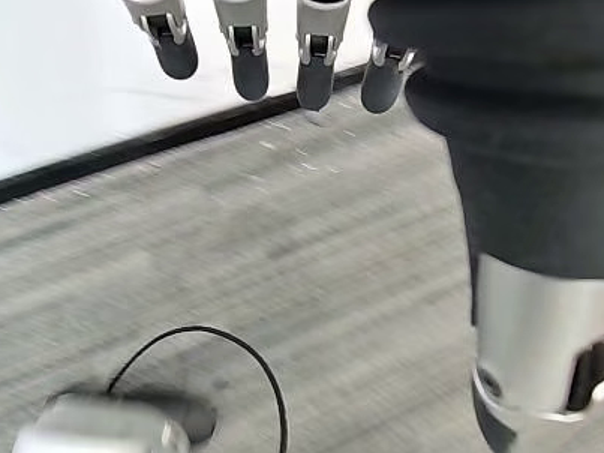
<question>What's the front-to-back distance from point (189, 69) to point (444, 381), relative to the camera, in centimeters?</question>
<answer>around 37.6 cm</answer>
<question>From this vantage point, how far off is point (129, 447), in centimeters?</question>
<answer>around 27.7 cm</answer>
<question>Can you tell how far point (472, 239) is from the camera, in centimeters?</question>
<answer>around 7.1 cm</answer>
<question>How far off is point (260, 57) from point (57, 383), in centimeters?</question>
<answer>around 48.7 cm</answer>
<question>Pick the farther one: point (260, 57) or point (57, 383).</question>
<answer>point (57, 383)</answer>
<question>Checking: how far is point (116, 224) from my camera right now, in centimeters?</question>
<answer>around 56.1 cm</answer>
